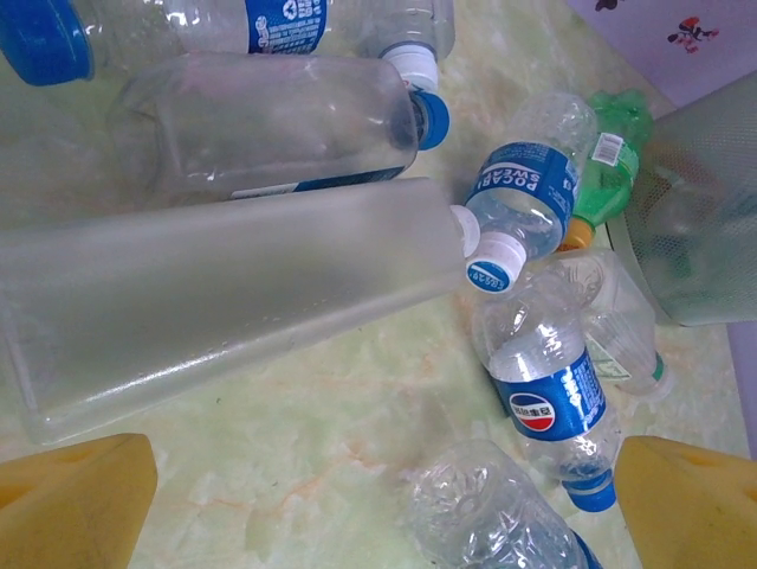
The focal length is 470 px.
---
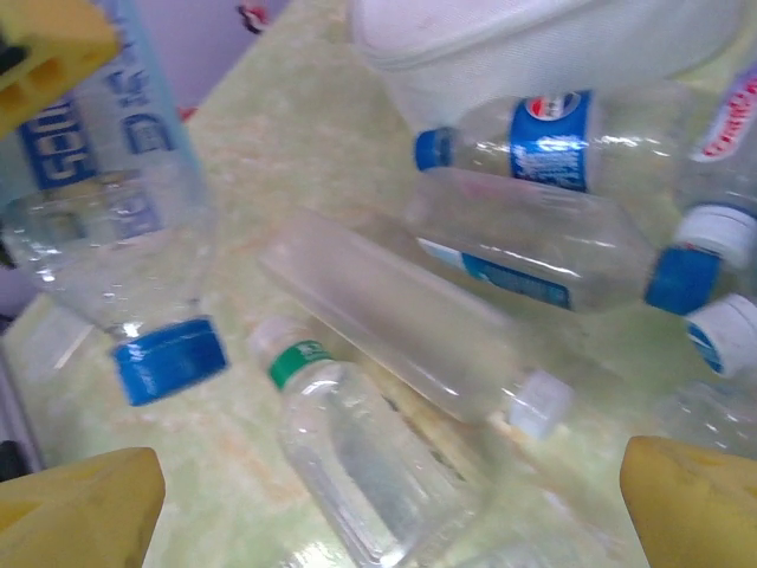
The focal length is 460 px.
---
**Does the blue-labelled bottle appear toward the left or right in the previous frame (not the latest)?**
right

